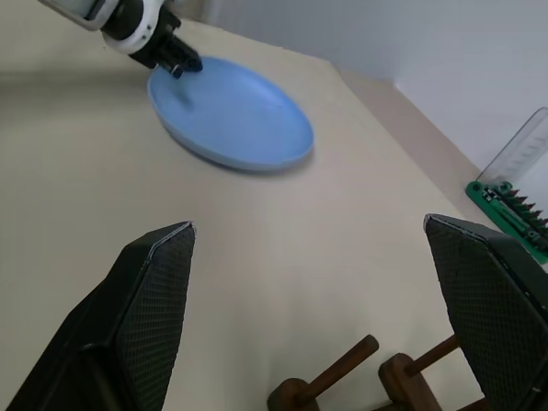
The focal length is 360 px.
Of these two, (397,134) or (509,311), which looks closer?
(509,311)

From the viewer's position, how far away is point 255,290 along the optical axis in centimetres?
27.6

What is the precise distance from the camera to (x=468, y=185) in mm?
580

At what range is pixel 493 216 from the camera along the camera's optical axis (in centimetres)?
55.7

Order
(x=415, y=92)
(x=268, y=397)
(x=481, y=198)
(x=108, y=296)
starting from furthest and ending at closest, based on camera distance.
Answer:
(x=415, y=92) → (x=481, y=198) → (x=268, y=397) → (x=108, y=296)

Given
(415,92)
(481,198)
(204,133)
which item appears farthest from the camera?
(415,92)

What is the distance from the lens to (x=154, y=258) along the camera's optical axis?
73 mm

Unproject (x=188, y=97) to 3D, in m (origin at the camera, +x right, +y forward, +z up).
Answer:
(-0.098, 0.422, 0.124)

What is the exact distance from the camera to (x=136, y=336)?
0.064 m

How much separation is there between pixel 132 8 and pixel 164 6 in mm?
49

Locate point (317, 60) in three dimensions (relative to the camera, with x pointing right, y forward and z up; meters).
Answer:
(0.092, 0.767, 0.307)

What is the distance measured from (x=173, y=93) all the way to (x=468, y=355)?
0.401m

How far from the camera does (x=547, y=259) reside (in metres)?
0.532

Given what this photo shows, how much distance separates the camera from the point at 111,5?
303mm

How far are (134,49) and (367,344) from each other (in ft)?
1.092

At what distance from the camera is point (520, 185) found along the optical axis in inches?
25.03

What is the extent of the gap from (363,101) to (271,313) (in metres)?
0.539

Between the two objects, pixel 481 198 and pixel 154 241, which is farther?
pixel 481 198

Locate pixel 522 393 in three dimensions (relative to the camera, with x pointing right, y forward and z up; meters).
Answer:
(0.044, 0.063, -0.033)

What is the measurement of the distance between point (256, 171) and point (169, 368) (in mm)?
312

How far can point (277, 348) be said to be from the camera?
9.80 inches

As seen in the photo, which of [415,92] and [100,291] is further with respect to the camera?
[415,92]

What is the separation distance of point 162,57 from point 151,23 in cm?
4.4
